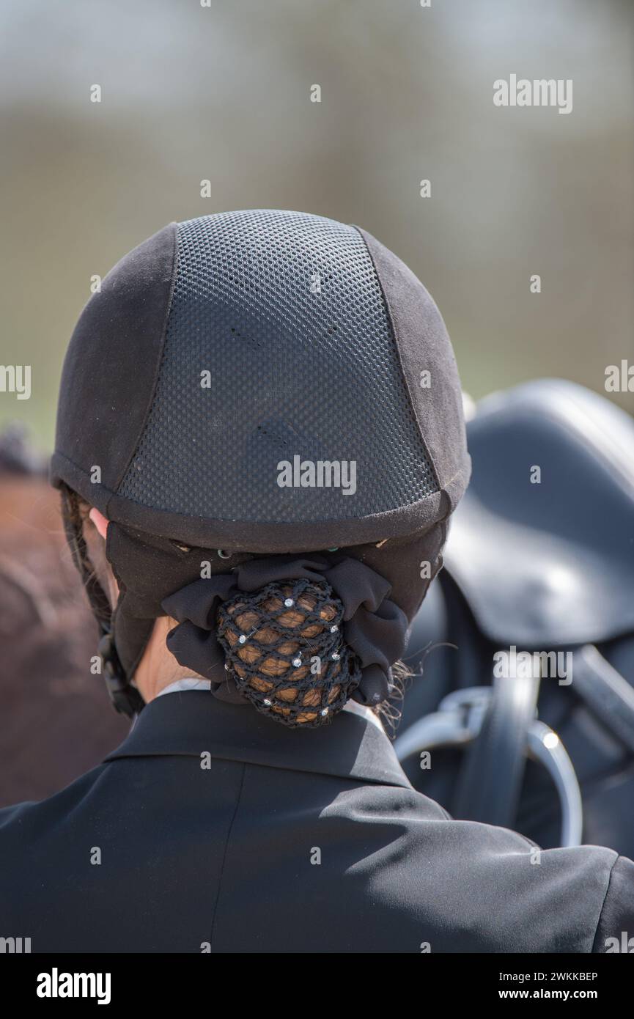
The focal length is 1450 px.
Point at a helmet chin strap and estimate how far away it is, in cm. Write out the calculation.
Position in the image: (104, 622)
Endpoints: (73, 524), (130, 718)
Apparent span = √((130 − 73)² + (718 − 524)²) = 202 px
Real span ≈ 12.4 cm
Depth = focal length × real span / apparent span = 1450 × 12.4 / 202 = 89.0 cm
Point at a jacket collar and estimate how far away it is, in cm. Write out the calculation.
Position in the image: (261, 739)
Endpoints: (135, 723), (396, 757)
Apparent span = √((396 − 135)² + (757 − 723)²) = 263 px
Real span ≈ 13.8 cm
Depth = focal length × real span / apparent span = 1450 × 13.8 / 263 = 76.1 cm
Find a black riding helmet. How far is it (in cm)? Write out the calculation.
Position in the image: (255, 405)
Endpoints: (75, 548), (426, 292)
Apparent span = √((426 − 75)² + (548 − 292)²) = 434 px
Real span ≈ 22.6 cm
Depth = focal length × real span / apparent span = 1450 × 22.6 / 434 = 75.5 cm
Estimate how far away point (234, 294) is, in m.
0.748
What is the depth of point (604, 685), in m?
1.088
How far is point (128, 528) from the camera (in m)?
0.765
